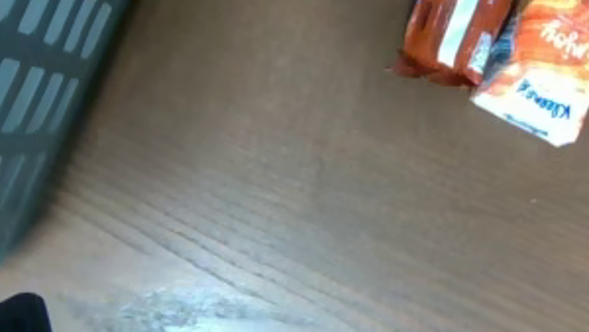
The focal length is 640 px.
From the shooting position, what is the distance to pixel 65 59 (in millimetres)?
269

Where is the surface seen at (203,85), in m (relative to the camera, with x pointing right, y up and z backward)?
(-0.047, 0.043, -0.338)

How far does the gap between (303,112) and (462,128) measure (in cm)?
8.4

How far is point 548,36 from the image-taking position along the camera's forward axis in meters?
0.290

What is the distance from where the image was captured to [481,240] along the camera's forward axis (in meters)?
0.328

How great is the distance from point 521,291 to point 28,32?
25.7 cm

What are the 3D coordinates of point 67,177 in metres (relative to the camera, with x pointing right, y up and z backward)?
(-0.116, -0.005, -0.343)

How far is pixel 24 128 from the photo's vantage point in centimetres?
26.2

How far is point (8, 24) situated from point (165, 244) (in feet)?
0.517

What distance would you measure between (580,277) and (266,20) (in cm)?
21.2

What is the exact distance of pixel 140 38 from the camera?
1.119ft

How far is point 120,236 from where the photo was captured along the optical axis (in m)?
0.341

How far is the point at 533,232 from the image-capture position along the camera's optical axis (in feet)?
1.069

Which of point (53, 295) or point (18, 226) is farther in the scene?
point (53, 295)

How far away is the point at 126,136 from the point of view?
0.341 meters

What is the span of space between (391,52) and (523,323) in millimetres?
156

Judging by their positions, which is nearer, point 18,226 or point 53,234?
point 18,226

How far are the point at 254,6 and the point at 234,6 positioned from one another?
0.010m

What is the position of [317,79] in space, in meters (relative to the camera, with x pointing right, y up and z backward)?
(0.012, 0.046, -0.334)

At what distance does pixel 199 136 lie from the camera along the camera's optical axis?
1.111ft
